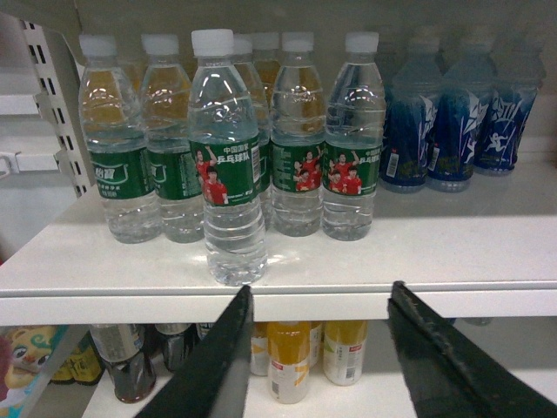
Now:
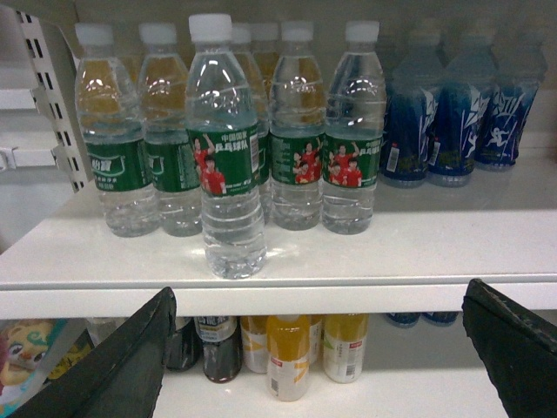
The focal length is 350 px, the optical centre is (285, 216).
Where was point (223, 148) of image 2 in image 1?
[225, 160]
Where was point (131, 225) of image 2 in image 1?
[134, 232]
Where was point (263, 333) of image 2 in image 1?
[264, 336]
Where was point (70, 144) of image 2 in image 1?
[72, 149]
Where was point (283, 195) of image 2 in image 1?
[283, 202]
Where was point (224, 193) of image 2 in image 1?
[225, 203]
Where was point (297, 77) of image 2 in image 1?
[298, 86]
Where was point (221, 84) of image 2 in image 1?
[223, 97]
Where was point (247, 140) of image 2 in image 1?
[249, 152]
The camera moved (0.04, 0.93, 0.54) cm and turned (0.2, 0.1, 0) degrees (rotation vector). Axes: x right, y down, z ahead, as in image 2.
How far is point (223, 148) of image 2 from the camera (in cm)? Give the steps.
Match in image 1: (225, 160)
Lens distortion: small
Corrected for the turn = (225, 160) rotated by (-0.2, -0.1, 0) degrees = (224, 161)
Shift in y = 161 − 148 = 13 px
Pixels from centre = 161 − 216 = -55 px
Depth = (focal length × move down − pixels from centre × move ahead) / shift = (350 × 0.93 − (-55) × 0.54) / 13 = (325.5 − (-29.7)) / 13 = 355.2 / 13 = 27.3 cm
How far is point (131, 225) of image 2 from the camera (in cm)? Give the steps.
Match in image 1: (134, 232)
Lens distortion: small
Corrected for the turn = (134, 232) rotated by (-0.2, -0.1, 0) degrees = (133, 233)
Shift in y = 233 − 225 = 8 px, too small to triangulate
Depth ≈ 40.7 cm
